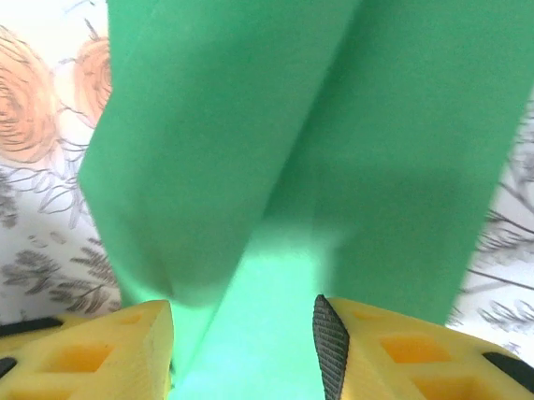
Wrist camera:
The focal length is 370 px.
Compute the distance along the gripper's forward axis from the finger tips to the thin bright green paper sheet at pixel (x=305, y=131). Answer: 0.4 in.
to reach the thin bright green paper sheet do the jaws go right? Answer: Yes.
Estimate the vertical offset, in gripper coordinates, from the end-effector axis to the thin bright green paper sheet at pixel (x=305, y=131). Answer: Up by 1.8 in.
